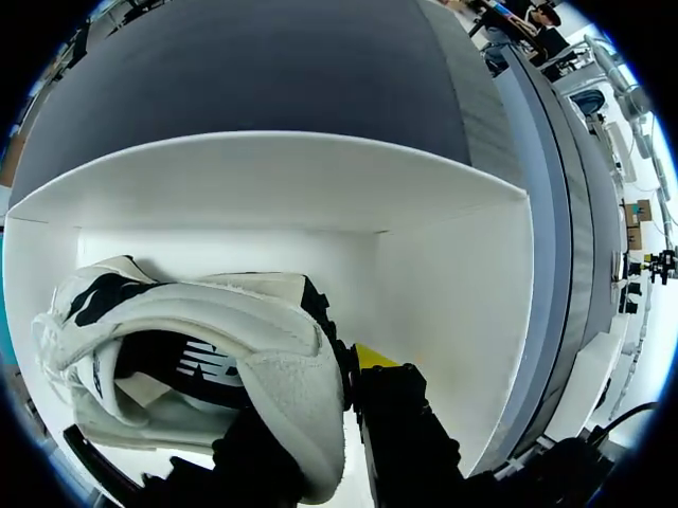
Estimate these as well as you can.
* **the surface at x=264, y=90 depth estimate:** 17.5 cm.
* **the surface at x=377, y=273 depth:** 18.9 cm.
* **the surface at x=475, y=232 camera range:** 7.6 cm.
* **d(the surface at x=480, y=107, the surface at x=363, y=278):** 30.9 cm.
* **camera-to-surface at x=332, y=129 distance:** 18.6 cm.
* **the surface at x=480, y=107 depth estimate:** 22.2 cm.
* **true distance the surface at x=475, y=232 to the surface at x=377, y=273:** 11.7 cm.
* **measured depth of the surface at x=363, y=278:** 18.9 cm.
